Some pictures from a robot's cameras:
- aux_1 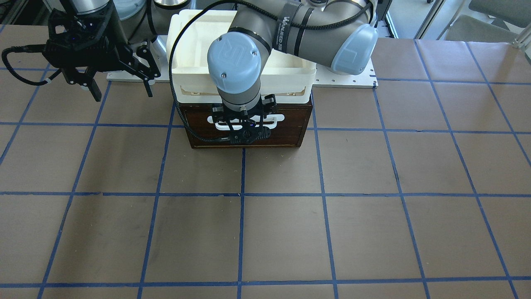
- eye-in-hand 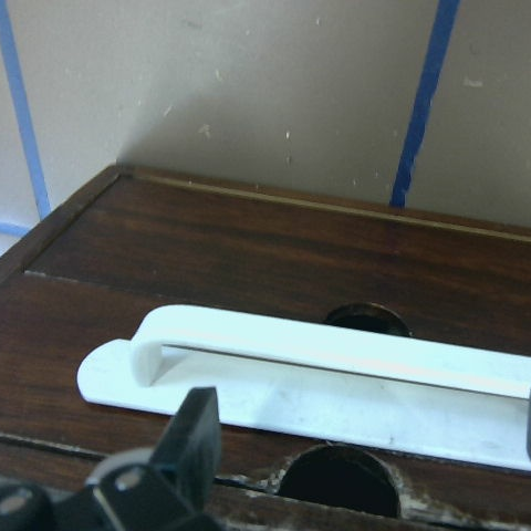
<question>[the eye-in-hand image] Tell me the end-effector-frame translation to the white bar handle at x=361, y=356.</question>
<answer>Left by 0.3 cm, up by 0.5 cm, forward by 1.5 cm.</answer>
